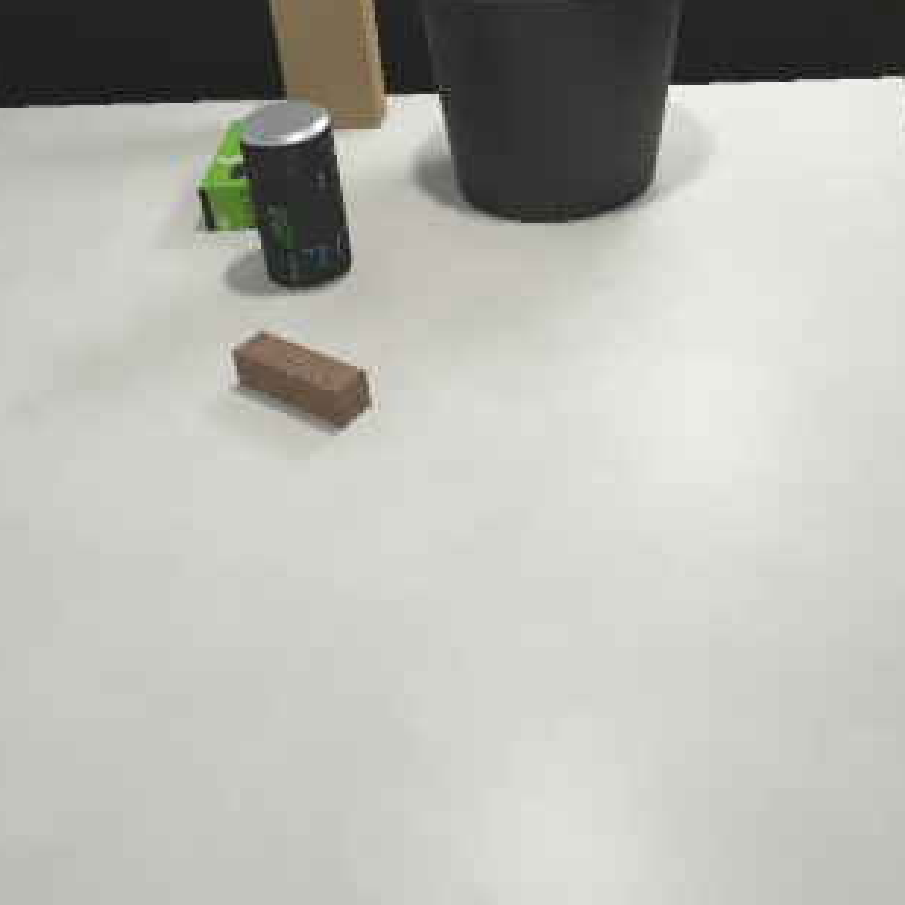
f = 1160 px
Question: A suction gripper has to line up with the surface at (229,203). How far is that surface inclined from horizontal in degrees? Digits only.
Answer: 88

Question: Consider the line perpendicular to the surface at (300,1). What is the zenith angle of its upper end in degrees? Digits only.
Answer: 90

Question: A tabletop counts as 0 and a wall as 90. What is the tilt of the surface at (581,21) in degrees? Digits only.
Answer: 84

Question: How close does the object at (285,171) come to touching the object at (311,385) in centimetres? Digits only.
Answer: 8.8

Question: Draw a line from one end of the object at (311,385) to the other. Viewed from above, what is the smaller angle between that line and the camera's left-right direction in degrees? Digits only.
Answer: 37

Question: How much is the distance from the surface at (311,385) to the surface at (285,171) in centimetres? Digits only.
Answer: 17.1

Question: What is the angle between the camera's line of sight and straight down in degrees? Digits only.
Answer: 51

